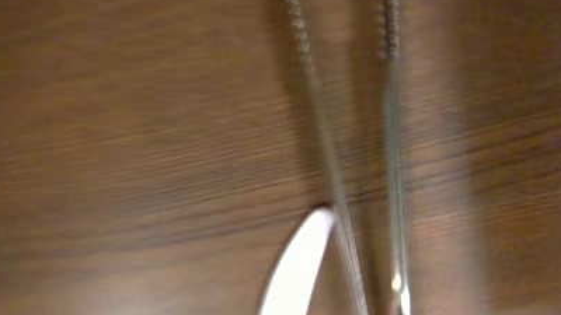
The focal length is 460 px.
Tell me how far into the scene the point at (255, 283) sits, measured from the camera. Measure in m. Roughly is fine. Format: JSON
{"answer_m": 0.24}

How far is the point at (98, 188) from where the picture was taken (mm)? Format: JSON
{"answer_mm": 223}

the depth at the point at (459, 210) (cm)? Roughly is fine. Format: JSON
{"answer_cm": 23}

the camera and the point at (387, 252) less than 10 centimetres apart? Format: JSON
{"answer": false}

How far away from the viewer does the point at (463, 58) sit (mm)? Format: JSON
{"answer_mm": 213}

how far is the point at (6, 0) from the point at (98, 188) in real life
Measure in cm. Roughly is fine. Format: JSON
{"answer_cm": 10}

